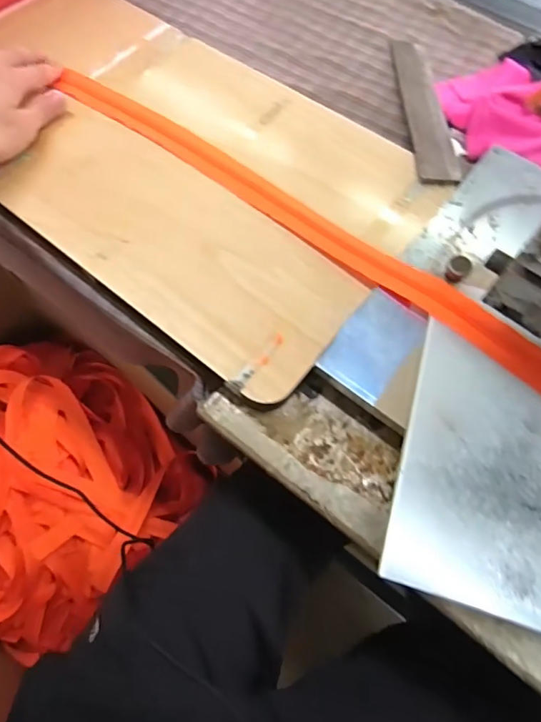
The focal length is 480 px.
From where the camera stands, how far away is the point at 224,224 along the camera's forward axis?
1.408ft

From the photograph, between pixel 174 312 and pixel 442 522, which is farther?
pixel 174 312

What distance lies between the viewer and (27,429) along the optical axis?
0.808 meters

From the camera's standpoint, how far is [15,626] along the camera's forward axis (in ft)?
2.764

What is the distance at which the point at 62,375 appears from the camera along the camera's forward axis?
0.850 meters

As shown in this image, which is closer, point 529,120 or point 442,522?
point 442,522

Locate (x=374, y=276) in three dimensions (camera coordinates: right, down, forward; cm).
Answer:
(8.6, -7.0, 40.7)

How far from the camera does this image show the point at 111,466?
81.5 cm

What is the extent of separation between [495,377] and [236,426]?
198mm

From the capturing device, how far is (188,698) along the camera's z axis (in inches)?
16.74

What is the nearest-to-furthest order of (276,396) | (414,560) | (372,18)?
1. (414,560)
2. (276,396)
3. (372,18)

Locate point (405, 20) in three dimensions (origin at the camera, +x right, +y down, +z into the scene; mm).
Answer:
(165, -419, 602)

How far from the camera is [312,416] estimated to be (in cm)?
38.8

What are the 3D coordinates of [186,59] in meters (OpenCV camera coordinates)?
(-0.092, -0.326, 0.522)

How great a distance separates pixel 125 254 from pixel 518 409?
0.338m

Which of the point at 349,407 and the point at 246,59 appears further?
the point at 246,59

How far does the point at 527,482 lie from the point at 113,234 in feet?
1.247

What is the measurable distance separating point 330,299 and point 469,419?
0.465 feet

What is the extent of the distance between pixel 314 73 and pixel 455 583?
1.766 feet

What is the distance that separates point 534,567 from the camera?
31.1 centimetres

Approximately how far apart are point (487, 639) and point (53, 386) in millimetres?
736

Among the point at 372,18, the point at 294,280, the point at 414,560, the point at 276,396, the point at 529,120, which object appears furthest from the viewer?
the point at 372,18

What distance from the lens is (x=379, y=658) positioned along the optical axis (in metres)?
0.507
